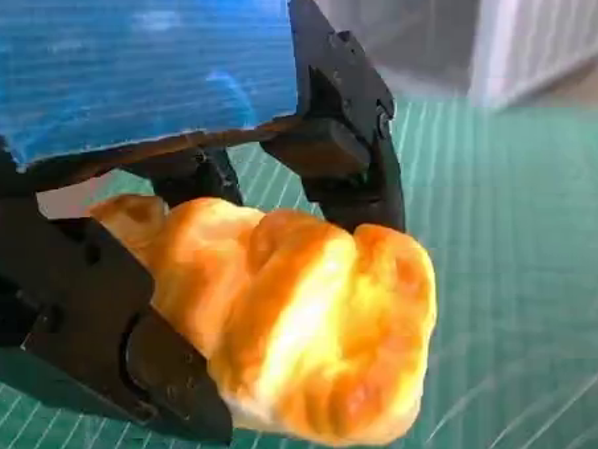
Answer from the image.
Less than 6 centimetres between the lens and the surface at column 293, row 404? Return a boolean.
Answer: false
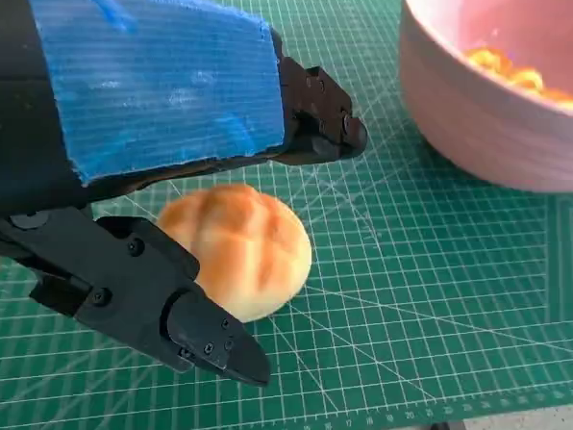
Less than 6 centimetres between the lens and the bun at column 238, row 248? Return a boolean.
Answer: false
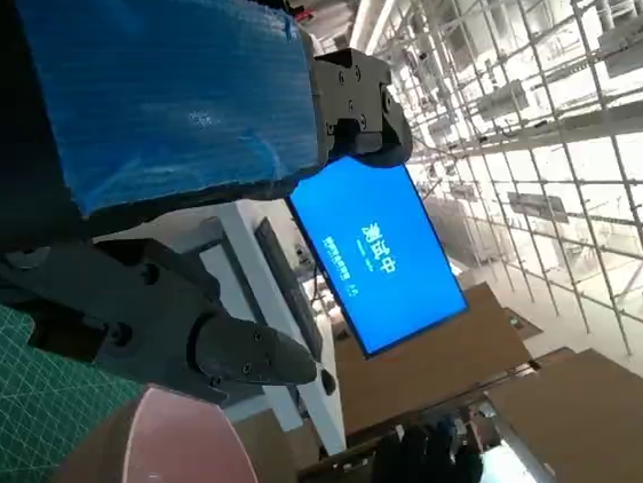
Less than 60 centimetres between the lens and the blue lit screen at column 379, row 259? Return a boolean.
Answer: false
